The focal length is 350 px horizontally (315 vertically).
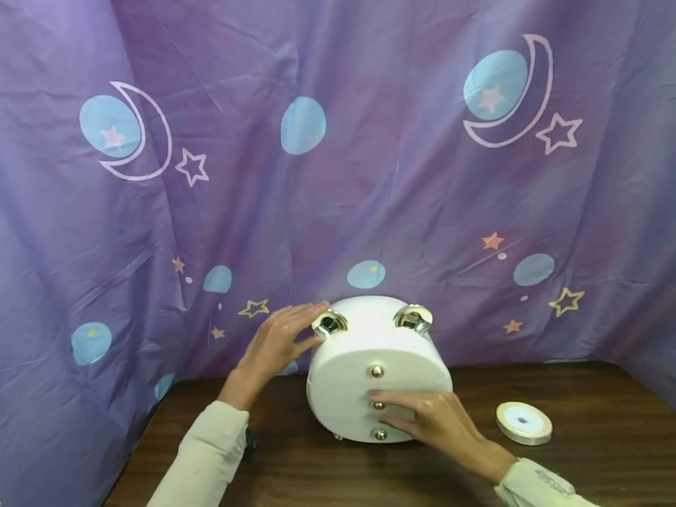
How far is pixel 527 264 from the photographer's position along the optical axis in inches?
26.73

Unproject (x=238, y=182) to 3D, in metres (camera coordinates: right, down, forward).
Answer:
(-0.165, -0.131, 0.556)

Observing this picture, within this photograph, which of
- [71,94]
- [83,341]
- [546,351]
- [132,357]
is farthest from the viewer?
[546,351]

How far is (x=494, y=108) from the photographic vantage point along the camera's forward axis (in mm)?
532

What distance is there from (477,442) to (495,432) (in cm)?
22.9

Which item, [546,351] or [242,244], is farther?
[546,351]

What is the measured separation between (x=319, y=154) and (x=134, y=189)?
0.308 m

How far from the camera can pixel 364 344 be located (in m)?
0.557

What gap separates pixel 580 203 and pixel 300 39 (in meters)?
0.539

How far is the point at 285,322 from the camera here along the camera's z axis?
524 millimetres

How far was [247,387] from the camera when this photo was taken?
1.551 feet

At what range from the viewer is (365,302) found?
68.2 cm

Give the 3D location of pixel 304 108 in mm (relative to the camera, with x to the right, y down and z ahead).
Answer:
(-50, -235, 504)

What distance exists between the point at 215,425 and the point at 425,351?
1.085 feet

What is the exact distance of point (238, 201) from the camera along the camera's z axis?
0.573 m

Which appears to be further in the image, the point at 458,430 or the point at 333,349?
the point at 333,349

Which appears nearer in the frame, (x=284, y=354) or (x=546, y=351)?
(x=284, y=354)

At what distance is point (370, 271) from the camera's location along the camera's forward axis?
0.656m

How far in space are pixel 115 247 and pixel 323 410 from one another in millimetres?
459

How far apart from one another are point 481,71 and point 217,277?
562 millimetres

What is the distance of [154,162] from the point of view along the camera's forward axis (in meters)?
0.551

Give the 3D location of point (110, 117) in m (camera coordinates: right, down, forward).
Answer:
(-0.329, -0.220, 0.465)

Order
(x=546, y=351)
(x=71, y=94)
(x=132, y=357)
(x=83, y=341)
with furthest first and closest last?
1. (x=546, y=351)
2. (x=132, y=357)
3. (x=83, y=341)
4. (x=71, y=94)
